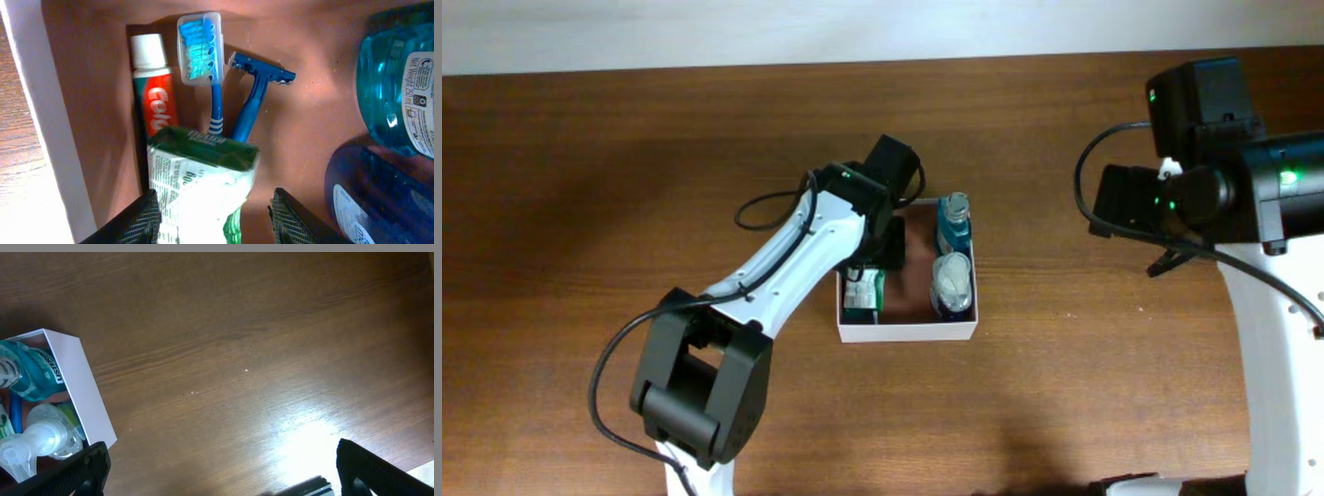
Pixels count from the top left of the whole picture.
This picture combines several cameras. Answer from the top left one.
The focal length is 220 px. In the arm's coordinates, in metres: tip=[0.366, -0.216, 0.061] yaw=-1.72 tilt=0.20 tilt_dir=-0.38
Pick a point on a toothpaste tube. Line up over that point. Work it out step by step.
Toothpaste tube: at (155, 95)
Where the gripper would land: (214, 191)
Error right in the picture ≈ -0.036 m
Error up in the picture ≈ 0.037 m
Picture right, in the arm's axes = (cos(yaw), sin(yaw)) = (cos(-1.72), sin(-1.72)) = (-0.149, -0.989)
Picture up, in the arm's axes = (-sin(yaw), cos(yaw)) = (0.989, -0.149)
Move = error right × picture right + error up × picture up = -0.036 × (-0.149, -0.989) + 0.037 × (0.989, -0.149) = (0.042, 0.030) m
New position = tip + move = (0.366, -0.216) + (0.042, 0.030) = (0.408, -0.186) m
Length of the move = √(0.042² + 0.030²) = 0.052 m
Lined up to begin with (within 0.02 m)? 0.052 ≥ 0.02, so no
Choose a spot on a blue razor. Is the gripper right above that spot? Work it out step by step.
Blue razor: at (254, 88)
Where the gripper would land: (214, 191)
Error right in the picture ≈ 0.028 m
Error up in the picture ≈ 0.041 m
Picture right, in the arm's axes = (cos(yaw), sin(yaw)) = (cos(-1.72), sin(-1.72)) = (-0.149, -0.989)
Picture up, in the arm's axes = (-sin(yaw), cos(yaw)) = (0.989, -0.149)
Move = error right × picture right + error up × picture up = 0.028 × (-0.149, -0.989) + 0.041 × (0.989, -0.149) = (0.036, -0.034) m
New position = tip + move = (0.366, -0.216) + (0.036, -0.034) = (0.402, -0.250) m
Length of the move = √(0.036² + (-0.034)²) = 0.050 m
Lined up (within 0.02 m)? 0.050 ≥ 0.02, so no
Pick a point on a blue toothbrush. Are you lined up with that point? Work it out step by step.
Blue toothbrush: at (202, 46)
Where the gripper would land: (214, 191)
Error right in the picture ≈ -0.007 m
Error up in the picture ≈ 0.066 m
Picture right, in the arm's axes = (cos(yaw), sin(yaw)) = (cos(-1.72), sin(-1.72)) = (-0.149, -0.989)
Picture up, in the arm's axes = (-sin(yaw), cos(yaw)) = (0.989, -0.149)
Move = error right × picture right + error up × picture up = -0.007 × (-0.149, -0.989) + 0.066 × (0.989, -0.149) = (0.066, -0.003) m
New position = tip + move = (0.366, -0.216) + (0.066, -0.003) = (0.432, -0.219) m
Length of the move = √(0.066² + (-0.003)²) = 0.066 m
Lined up (within 0.02 m)? 0.066 ≥ 0.02, so no
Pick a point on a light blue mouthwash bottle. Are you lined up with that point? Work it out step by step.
Light blue mouthwash bottle: at (400, 88)
Where the gripper would land: (214, 191)
Error right in the picture ≈ 0.098 m
Error up in the picture ≈ 0.046 m
Picture right, in the arm's axes = (cos(yaw), sin(yaw)) = (cos(-1.72), sin(-1.72)) = (-0.149, -0.989)
Picture up, in the arm's axes = (-sin(yaw), cos(yaw)) = (0.989, -0.149)
Move = error right × picture right + error up × picture up = 0.098 × (-0.149, -0.989) + 0.046 × (0.989, -0.149) = (0.031, -0.104) m
New position = tip + move = (0.366, -0.216) + (0.031, -0.104) = (0.397, -0.320) m
Length of the move = √(0.031² + (-0.104)²) = 0.109 m
Lined up (within 0.02 m)? 0.109 ≥ 0.02, so no
